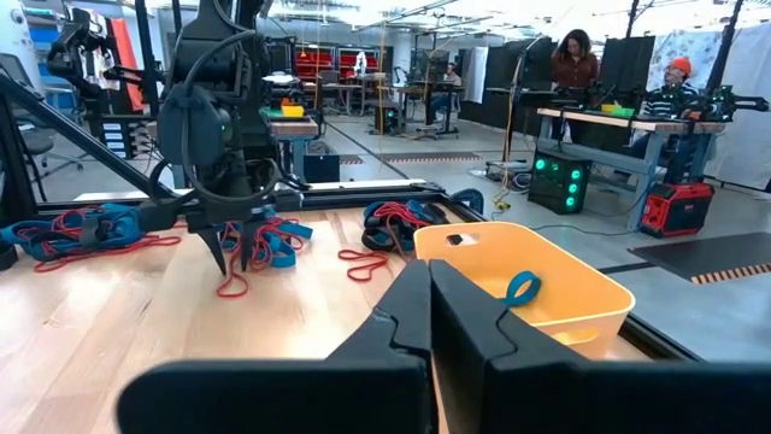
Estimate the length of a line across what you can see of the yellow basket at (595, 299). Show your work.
Actual size ≈ 21.3 cm
Edges: (444, 225), (618, 329)
Size in the image = sqrt((618 - 444)^2 + (329 - 225)^2) = 203 px
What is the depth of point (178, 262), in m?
0.528
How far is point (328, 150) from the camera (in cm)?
275.6
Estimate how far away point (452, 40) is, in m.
5.127
